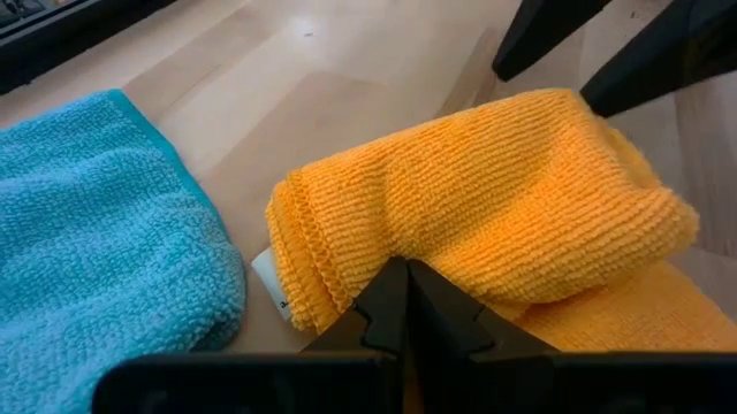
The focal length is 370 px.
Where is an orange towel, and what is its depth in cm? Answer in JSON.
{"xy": [484, 197], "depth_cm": 10.6}
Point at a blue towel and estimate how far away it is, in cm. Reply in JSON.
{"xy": [99, 230], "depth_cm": 13.0}
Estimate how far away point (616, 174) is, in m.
0.097
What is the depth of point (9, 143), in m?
0.149
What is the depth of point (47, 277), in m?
0.117
